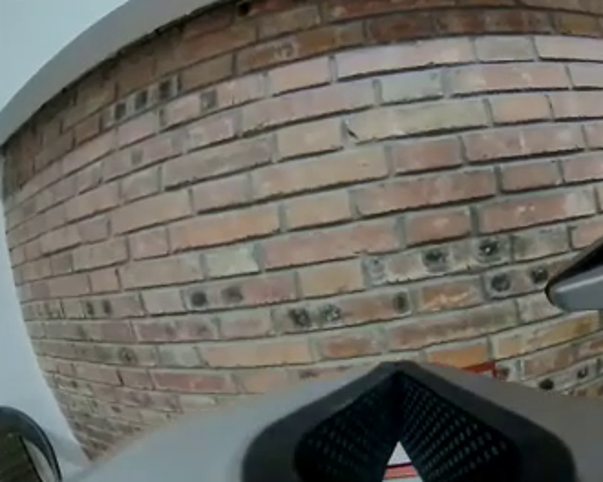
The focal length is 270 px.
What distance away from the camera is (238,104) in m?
0.48

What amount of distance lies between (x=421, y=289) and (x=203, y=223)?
0.40 m

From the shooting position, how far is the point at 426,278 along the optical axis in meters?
0.42

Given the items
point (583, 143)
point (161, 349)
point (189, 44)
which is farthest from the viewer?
point (161, 349)

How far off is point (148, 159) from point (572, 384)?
97.8 centimetres

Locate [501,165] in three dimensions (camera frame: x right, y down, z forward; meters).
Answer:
(0.317, -0.127, 0.357)

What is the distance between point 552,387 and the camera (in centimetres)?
35.7

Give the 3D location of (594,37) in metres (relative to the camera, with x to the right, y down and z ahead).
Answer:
(0.525, -0.409, 0.251)

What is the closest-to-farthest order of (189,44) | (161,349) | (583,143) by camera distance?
(583,143) → (189,44) → (161,349)

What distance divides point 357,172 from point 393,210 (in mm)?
86

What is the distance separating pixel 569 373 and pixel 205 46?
97.5cm

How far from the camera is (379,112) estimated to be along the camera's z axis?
0.41m

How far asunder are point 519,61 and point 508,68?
0.03 meters

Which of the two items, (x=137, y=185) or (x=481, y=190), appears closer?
(x=481, y=190)

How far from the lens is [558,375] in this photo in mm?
353

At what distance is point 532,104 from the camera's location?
0.32 metres

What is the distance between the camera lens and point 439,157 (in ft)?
1.26

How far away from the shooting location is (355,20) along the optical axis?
15.73 inches

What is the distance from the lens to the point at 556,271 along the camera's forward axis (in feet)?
1.12

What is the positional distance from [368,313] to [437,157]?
0.933ft

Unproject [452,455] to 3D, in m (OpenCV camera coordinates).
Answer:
(0.043, 0.072, 0.067)

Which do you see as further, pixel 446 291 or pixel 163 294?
pixel 163 294

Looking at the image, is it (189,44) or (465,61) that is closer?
(465,61)
